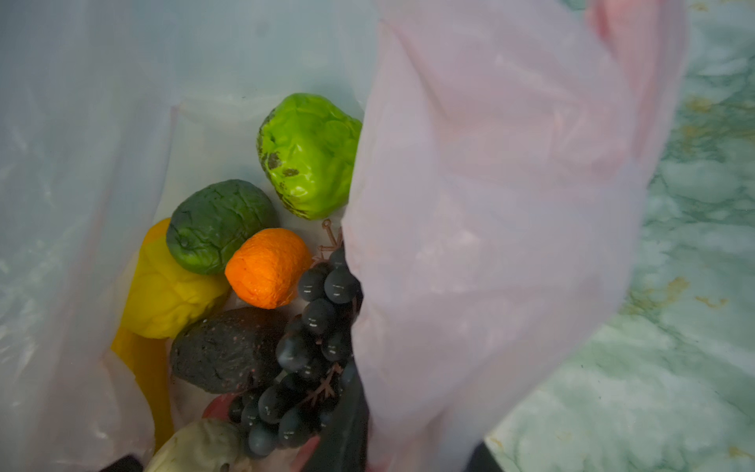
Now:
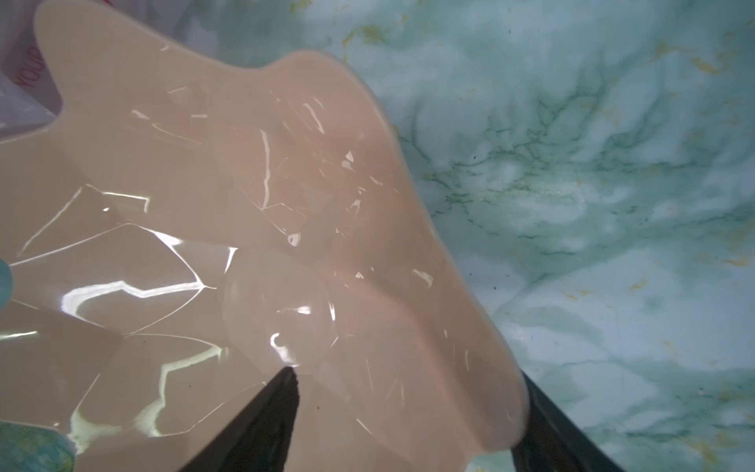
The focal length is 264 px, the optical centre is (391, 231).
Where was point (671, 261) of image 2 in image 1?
out of view
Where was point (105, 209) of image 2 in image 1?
out of view
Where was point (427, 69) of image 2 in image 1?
[530, 405]
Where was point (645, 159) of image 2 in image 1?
out of view
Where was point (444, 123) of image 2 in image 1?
[544, 453]
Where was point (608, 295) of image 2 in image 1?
out of view
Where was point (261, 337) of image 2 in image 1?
out of view
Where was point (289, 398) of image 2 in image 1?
on the gripper
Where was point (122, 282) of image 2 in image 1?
out of view
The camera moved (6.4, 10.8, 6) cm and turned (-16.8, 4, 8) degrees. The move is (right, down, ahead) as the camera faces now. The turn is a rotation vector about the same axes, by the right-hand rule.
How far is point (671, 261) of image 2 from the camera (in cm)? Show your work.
Same point in image 1: out of view, so can't triangulate
Depth: about 12.1 cm
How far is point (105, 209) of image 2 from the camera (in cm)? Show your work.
Same point in image 1: out of view, so can't triangulate
Depth: about 12.2 cm
